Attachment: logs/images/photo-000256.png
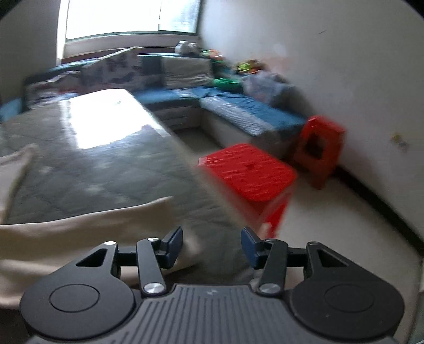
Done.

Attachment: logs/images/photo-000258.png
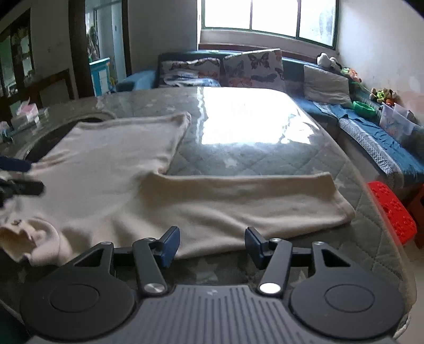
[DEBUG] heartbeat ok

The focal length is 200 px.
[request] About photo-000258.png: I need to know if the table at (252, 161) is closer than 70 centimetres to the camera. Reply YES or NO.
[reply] YES
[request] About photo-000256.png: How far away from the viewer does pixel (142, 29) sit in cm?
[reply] 205 centimetres
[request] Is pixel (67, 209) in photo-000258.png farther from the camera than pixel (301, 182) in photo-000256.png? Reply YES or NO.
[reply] NO
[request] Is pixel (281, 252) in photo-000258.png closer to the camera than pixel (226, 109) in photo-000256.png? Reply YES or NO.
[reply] YES
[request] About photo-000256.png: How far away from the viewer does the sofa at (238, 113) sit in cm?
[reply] 142 centimetres
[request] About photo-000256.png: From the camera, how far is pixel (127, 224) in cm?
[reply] 18 centimetres
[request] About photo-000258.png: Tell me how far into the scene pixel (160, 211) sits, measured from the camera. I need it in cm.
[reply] 21 centimetres
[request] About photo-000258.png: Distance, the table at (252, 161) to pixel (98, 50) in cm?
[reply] 444 centimetres
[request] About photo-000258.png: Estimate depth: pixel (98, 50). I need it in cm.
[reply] 283 centimetres
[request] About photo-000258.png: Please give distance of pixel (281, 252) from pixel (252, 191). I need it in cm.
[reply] 15 centimetres
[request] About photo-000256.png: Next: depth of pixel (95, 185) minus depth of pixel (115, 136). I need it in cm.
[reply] -10 centimetres
